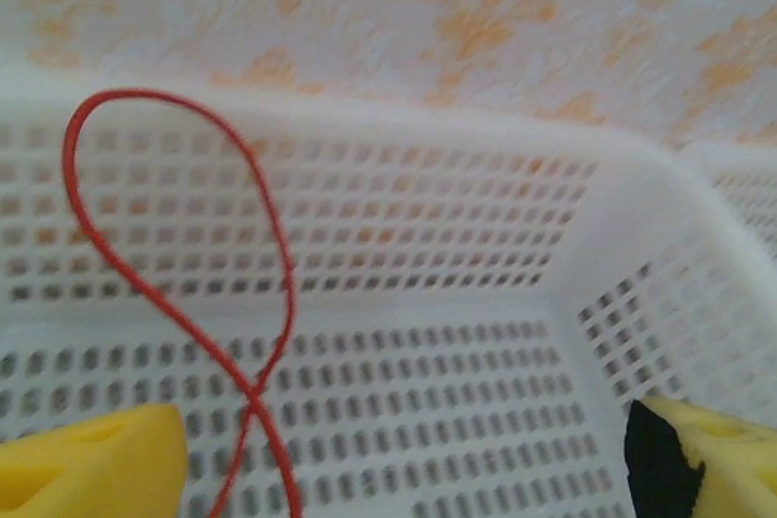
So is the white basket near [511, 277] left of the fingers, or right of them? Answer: My answer: right.
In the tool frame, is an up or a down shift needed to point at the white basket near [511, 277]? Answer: The gripper should go down.
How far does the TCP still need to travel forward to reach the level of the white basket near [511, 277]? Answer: Roughly 20.3 centimetres.
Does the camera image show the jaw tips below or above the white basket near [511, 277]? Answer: The jaw tips appear below the white basket near [511, 277] in the camera image.
